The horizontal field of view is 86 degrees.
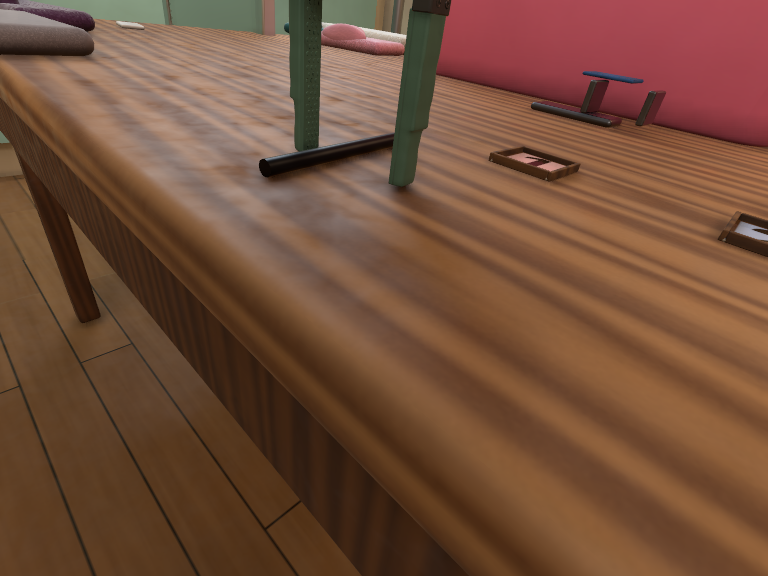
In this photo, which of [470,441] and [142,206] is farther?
[142,206]

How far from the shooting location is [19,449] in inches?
37.97

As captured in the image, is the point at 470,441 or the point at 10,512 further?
the point at 10,512

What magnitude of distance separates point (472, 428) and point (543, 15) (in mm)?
851

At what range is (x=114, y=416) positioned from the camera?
1.07 metres

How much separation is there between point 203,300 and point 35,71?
45.4cm

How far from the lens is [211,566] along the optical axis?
814mm

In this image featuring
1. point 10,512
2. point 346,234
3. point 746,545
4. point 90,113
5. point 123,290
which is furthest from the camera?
point 123,290

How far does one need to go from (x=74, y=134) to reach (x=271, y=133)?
14.5cm

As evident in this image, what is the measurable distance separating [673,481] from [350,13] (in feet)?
11.94

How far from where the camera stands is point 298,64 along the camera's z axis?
284 millimetres

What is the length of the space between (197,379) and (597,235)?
1204 millimetres

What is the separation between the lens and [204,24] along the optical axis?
1566mm

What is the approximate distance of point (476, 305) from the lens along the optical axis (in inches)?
6.82

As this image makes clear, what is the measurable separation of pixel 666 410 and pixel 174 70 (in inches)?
26.43

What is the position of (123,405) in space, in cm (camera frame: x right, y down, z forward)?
(-69.9, 31.5, 109.8)

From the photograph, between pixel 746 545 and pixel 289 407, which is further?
pixel 289 407

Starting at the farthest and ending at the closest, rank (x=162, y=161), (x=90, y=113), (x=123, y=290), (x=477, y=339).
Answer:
(x=123, y=290) > (x=90, y=113) > (x=162, y=161) > (x=477, y=339)

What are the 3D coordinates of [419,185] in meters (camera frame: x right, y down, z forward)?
(0.025, -0.073, 0.291)

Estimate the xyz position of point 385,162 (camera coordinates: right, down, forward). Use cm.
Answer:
(0.1, -10.0, 32.7)

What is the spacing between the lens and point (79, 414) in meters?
1.06

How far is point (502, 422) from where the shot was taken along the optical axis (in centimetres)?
12.3

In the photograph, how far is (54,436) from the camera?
1002 millimetres
